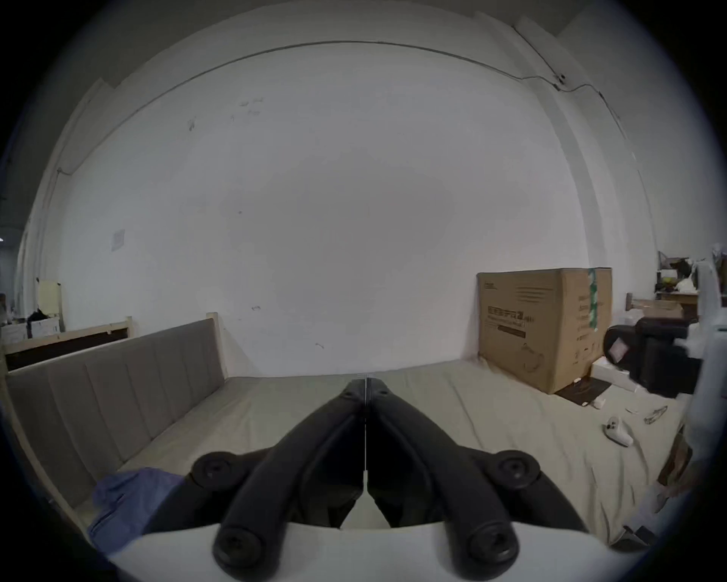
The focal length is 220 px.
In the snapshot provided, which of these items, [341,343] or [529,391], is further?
[341,343]

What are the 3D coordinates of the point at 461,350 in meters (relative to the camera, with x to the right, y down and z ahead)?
(0.569, 0.344, 1.159)

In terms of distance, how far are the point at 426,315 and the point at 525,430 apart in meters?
0.769

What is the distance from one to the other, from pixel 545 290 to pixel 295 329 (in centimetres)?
117.3

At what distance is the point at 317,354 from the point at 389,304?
0.460 meters

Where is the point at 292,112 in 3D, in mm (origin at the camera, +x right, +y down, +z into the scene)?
(-466, -1161, 1029)

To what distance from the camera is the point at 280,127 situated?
103.0 cm

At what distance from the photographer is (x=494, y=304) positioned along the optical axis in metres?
1.014

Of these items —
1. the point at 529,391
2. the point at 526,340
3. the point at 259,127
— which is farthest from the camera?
the point at 259,127

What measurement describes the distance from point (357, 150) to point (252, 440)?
1436mm

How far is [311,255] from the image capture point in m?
1.080

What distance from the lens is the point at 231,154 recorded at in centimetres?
101.4

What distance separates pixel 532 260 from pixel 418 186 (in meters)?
0.915

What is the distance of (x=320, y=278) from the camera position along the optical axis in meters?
1.087

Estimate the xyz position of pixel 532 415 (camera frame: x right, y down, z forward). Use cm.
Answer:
(56.0, 41.1, 49.4)

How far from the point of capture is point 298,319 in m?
1.084

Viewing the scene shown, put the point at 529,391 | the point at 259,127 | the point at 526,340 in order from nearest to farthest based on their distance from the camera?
the point at 529,391 → the point at 526,340 → the point at 259,127

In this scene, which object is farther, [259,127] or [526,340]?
[259,127]

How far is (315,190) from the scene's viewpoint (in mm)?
1068

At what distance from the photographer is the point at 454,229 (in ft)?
3.708

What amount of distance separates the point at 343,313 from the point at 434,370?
562 mm

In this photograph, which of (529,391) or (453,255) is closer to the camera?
(529,391)

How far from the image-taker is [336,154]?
41.94 inches
